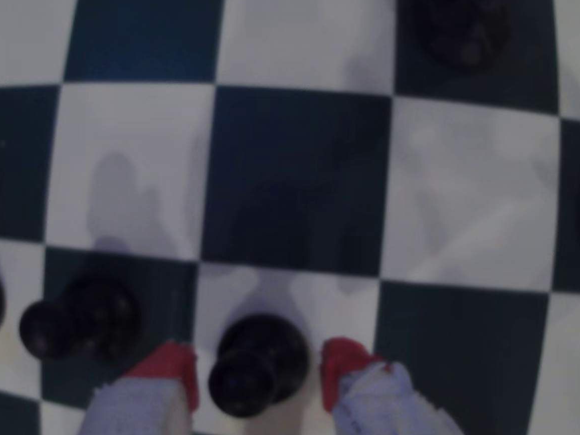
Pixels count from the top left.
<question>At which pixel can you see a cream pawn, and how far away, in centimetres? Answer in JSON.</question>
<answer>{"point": null, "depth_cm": null}</answer>
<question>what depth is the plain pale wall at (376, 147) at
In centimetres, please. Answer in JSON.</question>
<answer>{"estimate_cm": null}</answer>
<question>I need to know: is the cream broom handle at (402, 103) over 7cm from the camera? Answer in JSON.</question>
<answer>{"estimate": null}</answer>
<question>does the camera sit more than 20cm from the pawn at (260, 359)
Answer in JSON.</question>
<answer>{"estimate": false}</answer>
